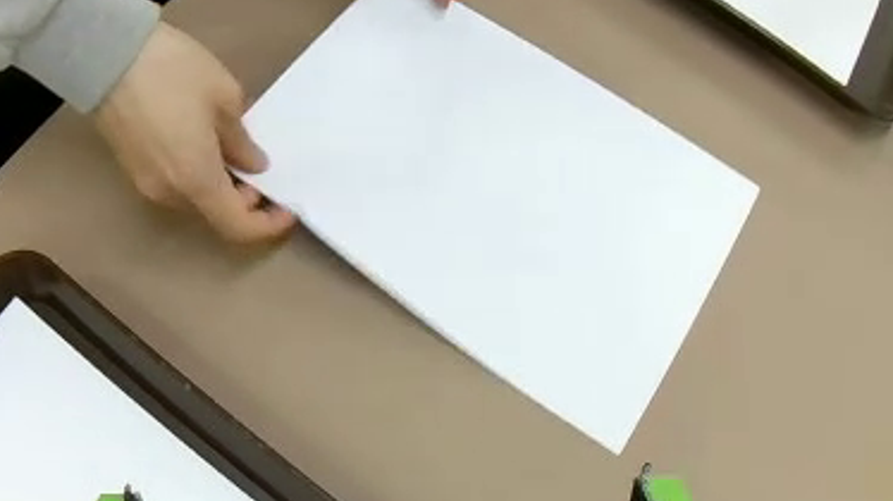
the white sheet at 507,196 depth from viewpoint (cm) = 53.4
